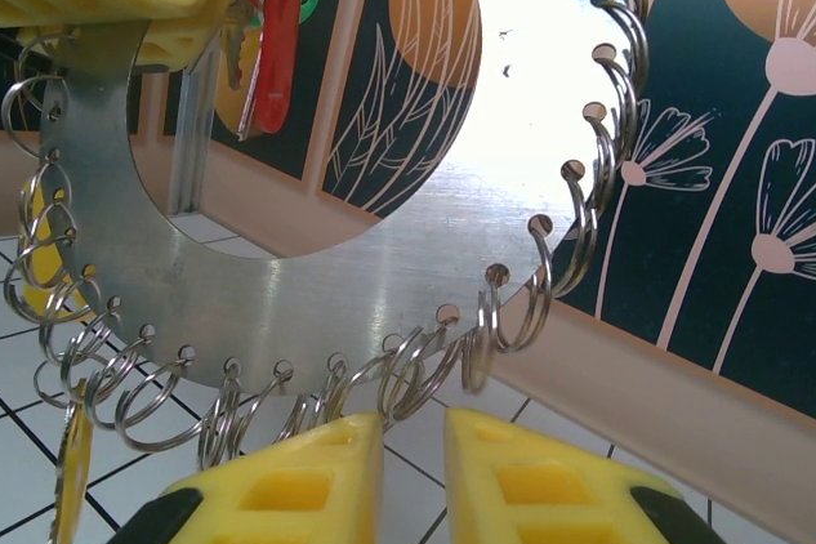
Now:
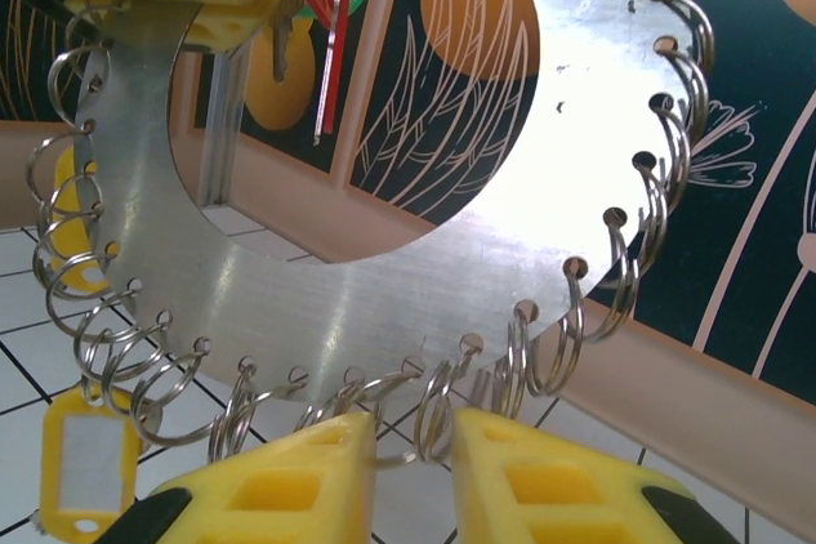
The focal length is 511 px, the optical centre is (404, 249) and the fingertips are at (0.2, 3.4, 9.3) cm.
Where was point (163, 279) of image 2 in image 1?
[140, 293]
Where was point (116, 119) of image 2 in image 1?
[79, 144]
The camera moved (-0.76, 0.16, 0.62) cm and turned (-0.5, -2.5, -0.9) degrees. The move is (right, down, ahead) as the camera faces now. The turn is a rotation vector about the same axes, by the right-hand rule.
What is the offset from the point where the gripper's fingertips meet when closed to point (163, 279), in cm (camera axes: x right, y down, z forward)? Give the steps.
In image 1: (140, 293)
Lens distortion: small
With the camera's turn undone = (140, 293) rotated by (0.5, 2.5, 0.9) degrees = (167, 284)
Parallax in y = 284 − 279 = 5 px, too small to triangulate
Depth by eye ≈ 12.7 cm
Right of the camera = (x − centre x) × depth / focal length = (163 − 404) × 12.7 / 511 = -6.0 cm
Down from the camera = (y − centre y) × depth / focal length = (279 − 249) × 12.7 / 511 = 0.7 cm
Offset = (right, down, depth) − fingertips = (-6.0, 0.7, 12.7) − (0.2, 3.4, 9.3) = (-6.2, -2.7, 3.4) cm
Between the fingers? no
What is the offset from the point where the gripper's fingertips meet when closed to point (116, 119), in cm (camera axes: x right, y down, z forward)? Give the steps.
In image 1: (79, 144)
Lens distortion: too large to triangulate
Depth by eye ≈ 13.0 cm
Right of the camera = (x − centre x) × depth / focal length = (116 − 404) × 13.0 / 511 = -7.3 cm
Down from the camera = (y − centre y) × depth / focal length = (119 − 249) × 13.0 / 511 = -3.3 cm
Offset = (right, down, depth) − fingertips = (-7.3, -3.3, 13.0) − (0.2, 3.4, 9.3) = (-7.5, -6.7, 3.7) cm
Between the fingers? no
